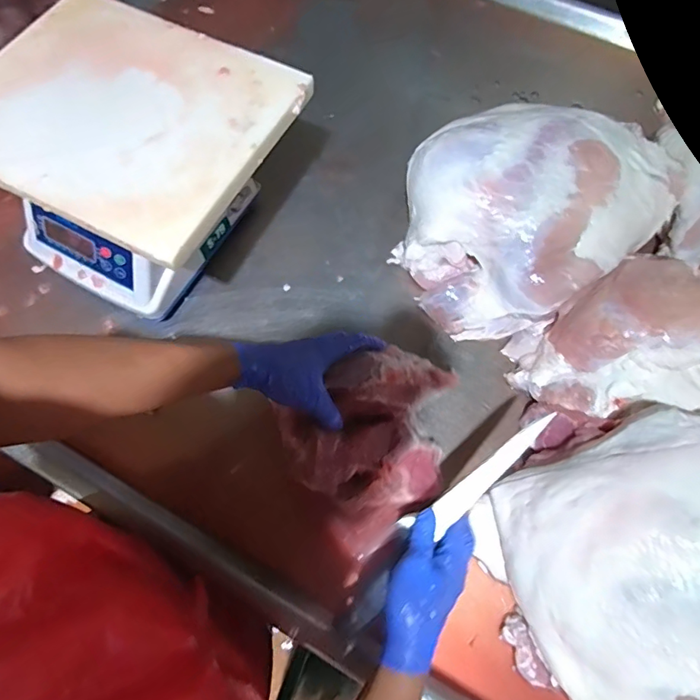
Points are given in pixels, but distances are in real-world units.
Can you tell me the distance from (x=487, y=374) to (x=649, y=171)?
342mm

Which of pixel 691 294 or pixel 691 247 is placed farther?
pixel 691 247

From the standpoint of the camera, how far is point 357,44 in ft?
2.906

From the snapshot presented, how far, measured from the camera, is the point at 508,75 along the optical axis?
0.844 m

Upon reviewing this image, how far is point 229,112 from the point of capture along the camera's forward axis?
0.558 metres

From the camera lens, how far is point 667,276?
0.569m

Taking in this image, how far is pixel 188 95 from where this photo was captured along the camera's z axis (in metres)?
0.575

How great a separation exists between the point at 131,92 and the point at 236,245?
224 millimetres

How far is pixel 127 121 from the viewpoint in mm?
562

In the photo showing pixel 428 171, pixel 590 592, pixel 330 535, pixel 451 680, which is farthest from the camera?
pixel 428 171

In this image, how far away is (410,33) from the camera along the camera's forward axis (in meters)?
0.896

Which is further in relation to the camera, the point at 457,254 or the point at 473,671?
the point at 457,254

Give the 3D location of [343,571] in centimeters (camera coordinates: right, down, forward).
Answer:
(-0.8, 26.1, 55.9)

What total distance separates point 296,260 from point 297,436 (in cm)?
29.3

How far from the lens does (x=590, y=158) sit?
61.3cm

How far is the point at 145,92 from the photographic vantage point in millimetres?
578

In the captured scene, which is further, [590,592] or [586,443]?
[586,443]

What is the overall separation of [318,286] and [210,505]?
0.399m

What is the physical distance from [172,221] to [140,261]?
0.394ft

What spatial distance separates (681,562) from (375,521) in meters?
0.283

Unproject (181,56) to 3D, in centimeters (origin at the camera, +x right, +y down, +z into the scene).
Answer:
(-21.4, -37.3, 60.3)

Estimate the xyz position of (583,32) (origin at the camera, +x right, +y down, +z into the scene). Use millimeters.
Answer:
(429, -583, 873)

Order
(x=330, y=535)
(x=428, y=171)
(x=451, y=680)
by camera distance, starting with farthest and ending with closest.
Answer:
1. (x=428, y=171)
2. (x=330, y=535)
3. (x=451, y=680)
